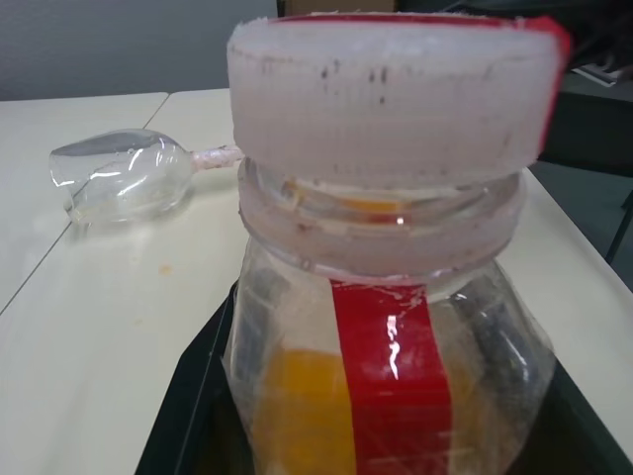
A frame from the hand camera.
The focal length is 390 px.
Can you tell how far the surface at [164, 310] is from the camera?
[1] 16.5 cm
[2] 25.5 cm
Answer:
2
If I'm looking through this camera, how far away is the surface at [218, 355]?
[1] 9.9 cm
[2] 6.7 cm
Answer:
2
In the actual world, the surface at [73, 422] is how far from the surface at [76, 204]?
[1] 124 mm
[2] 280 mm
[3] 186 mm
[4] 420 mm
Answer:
3
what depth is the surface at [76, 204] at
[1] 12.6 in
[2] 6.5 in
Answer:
1
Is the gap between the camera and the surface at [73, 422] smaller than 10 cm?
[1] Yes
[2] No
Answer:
2
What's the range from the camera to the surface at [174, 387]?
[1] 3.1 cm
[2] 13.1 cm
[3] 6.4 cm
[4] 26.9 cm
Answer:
3
